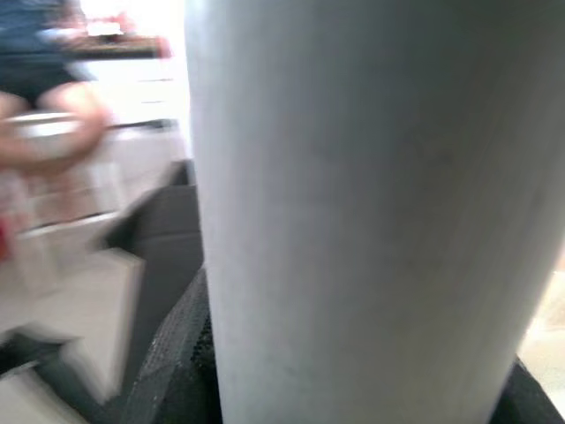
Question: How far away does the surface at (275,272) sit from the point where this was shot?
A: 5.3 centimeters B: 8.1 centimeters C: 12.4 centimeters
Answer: A

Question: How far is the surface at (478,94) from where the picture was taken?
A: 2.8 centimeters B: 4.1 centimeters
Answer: B

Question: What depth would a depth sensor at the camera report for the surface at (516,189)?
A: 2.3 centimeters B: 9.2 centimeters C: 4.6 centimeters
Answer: C

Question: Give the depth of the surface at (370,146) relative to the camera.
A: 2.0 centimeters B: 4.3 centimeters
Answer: B

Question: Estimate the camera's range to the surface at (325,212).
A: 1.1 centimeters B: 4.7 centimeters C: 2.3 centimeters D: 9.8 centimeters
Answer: B

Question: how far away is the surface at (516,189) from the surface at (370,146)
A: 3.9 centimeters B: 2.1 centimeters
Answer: B

